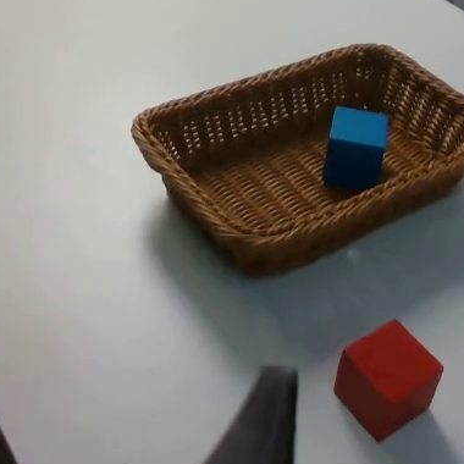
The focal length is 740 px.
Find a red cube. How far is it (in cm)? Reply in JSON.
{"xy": [388, 375], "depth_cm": 47.3}
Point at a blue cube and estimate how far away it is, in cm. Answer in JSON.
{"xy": [359, 132], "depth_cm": 64.5}
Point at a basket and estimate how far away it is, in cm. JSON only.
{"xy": [237, 149], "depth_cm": 69.7}
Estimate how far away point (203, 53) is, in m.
0.84
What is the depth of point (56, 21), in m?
0.86
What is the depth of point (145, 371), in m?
0.52
